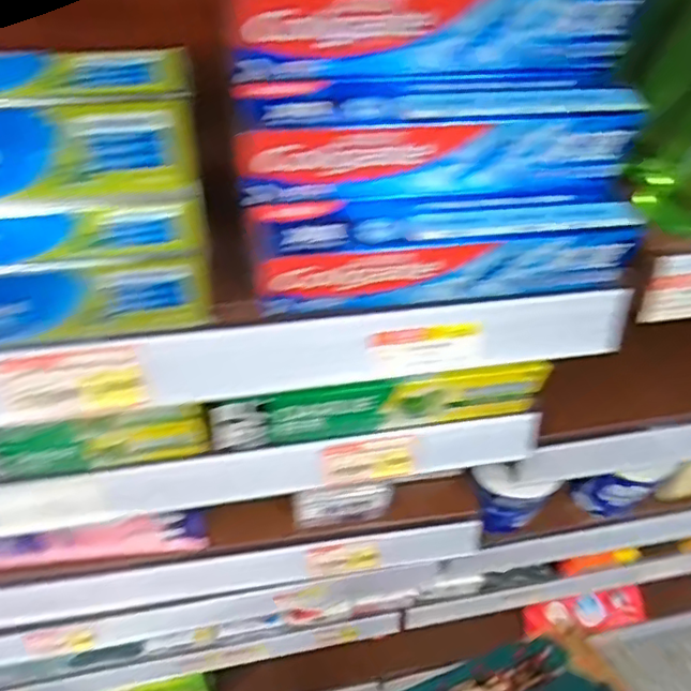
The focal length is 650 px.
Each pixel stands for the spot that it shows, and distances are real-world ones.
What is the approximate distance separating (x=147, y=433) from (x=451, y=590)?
0.785 m

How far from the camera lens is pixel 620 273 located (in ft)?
1.274

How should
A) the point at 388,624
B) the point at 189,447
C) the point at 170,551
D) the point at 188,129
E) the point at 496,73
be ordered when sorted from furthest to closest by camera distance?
the point at 388,624
the point at 170,551
the point at 189,447
the point at 496,73
the point at 188,129

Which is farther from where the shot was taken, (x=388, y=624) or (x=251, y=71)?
(x=388, y=624)

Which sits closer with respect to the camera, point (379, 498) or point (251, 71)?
point (251, 71)

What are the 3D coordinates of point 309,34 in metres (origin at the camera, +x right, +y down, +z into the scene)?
(-0.017, -0.145, 0.305)

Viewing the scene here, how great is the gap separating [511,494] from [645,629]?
116.9 centimetres

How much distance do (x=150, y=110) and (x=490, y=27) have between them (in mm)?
173

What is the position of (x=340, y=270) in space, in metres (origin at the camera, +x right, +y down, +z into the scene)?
(-0.003, -0.038, 0.334)

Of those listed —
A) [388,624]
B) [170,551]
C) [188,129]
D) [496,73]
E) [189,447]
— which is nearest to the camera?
[188,129]

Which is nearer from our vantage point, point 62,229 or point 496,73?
point 62,229

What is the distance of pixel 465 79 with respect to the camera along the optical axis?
1.114ft

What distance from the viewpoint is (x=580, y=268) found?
0.377 metres

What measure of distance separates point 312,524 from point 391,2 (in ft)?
1.480

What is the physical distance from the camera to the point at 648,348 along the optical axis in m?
1.004

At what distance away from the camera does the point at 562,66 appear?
34.4 cm

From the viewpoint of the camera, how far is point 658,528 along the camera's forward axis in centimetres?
98.8

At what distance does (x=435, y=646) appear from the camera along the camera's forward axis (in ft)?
4.704

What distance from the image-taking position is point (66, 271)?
298 mm

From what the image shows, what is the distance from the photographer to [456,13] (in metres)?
0.314

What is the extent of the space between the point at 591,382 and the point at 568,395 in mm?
50

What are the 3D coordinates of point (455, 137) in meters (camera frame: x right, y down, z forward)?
(0.055, -0.104, 0.328)

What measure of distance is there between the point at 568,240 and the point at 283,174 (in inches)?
6.07
